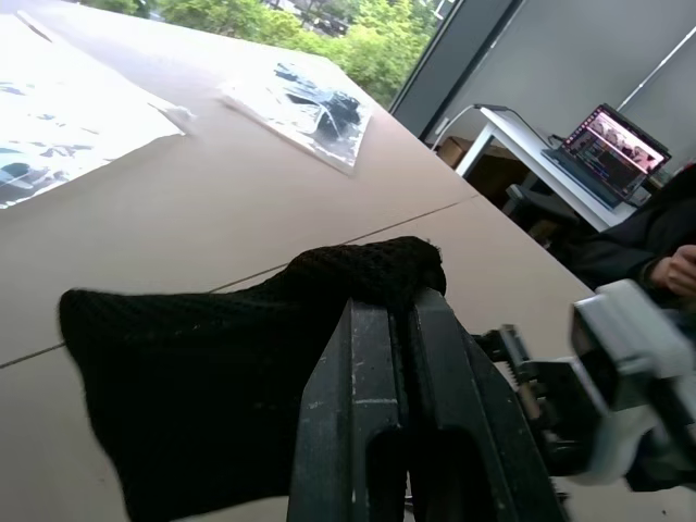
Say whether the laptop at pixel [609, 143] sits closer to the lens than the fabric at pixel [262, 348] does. No.
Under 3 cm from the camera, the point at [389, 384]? No.
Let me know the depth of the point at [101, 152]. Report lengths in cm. 30.3
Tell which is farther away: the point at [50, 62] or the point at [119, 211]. point at [50, 62]
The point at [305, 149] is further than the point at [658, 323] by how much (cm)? 31.3
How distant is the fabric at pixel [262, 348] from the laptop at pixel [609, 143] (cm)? 165.1
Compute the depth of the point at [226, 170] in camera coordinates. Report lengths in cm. 37.5
